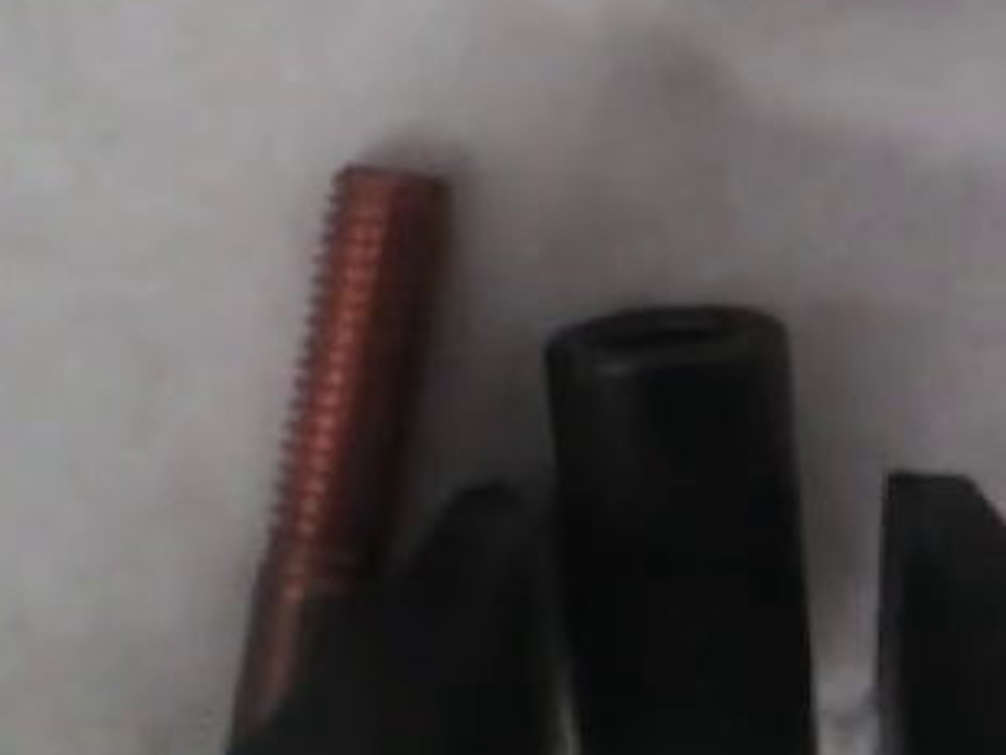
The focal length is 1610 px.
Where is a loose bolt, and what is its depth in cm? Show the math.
Pixel: (341, 390)
Edges: (308, 654), (398, 169)
Span in the image = √((398 - 308)² + (654 - 169)²) = 493 px
Actual span ≈ 3.4 cm
Depth = focal length · actual span / span in the image = 1610 · 3.4 / 493 = 11.1 cm
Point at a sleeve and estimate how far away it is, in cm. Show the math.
Pixel: (677, 459)
Edges: (556, 580), (800, 560)
Span in the image = √((800 - 556)² + (580 - 560)²) = 245 px
Actual span ≈ 1.7 cm
Depth = focal length · actual span / span in the image = 1610 · 1.7 / 245 = 11.2 cm
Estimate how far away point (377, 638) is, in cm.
9.1
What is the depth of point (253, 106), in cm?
12.0
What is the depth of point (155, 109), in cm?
11.9
